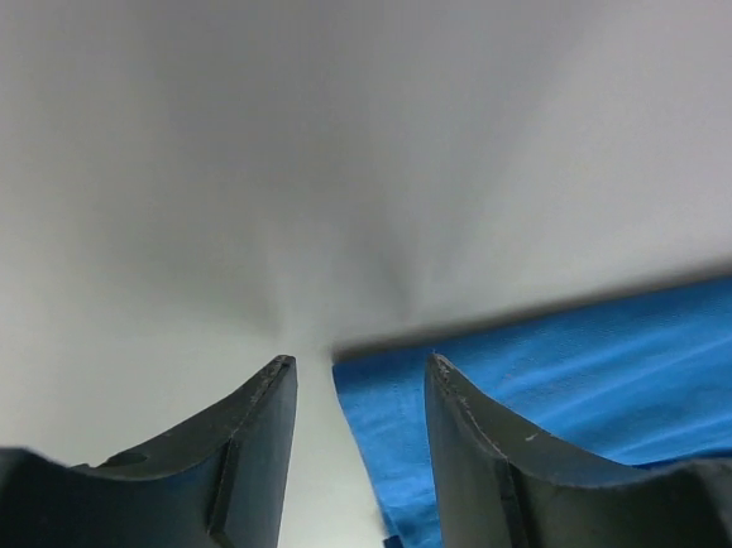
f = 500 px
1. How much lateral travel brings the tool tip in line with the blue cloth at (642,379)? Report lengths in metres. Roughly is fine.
0.11 to the right
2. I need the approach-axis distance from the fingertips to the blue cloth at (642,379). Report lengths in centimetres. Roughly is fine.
2
